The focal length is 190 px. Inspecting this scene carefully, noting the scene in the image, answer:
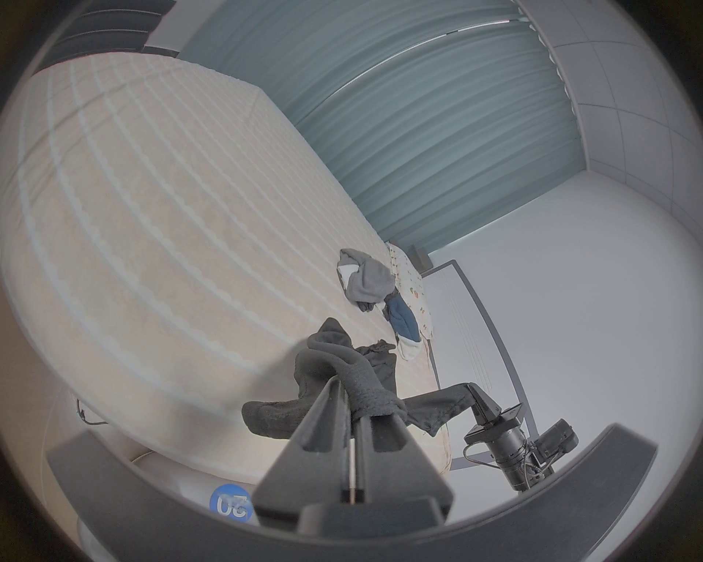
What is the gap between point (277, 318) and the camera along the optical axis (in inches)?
13.10

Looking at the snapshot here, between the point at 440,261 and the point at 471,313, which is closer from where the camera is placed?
the point at 471,313

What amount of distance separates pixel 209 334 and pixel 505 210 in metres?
2.285

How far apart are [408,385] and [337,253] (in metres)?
0.583

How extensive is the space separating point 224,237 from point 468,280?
5.077 feet

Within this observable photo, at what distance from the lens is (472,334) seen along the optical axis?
102.9 cm

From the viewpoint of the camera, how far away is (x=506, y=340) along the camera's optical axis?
86.6cm

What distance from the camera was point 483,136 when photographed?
1125 millimetres

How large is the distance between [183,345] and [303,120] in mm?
1688

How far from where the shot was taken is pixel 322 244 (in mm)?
606

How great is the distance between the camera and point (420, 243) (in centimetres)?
183.4

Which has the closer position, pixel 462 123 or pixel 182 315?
pixel 182 315

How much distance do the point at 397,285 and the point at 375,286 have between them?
1.832ft

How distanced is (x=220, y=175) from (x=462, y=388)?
2.033 feet

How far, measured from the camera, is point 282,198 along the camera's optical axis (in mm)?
518

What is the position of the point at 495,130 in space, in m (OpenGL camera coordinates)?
(1.207, 1.254, -1.067)

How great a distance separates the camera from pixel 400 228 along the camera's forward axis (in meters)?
1.746

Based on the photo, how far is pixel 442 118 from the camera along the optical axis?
1.100 meters

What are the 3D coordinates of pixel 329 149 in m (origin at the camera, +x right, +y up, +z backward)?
(-0.171, 1.059, -1.335)

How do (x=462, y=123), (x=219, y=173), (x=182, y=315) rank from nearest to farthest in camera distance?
(x=182, y=315)
(x=219, y=173)
(x=462, y=123)

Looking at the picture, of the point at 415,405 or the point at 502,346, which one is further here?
the point at 502,346

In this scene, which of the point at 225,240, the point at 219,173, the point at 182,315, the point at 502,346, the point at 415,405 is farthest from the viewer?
the point at 502,346

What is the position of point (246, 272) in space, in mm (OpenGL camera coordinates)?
(-188, 16, -316)
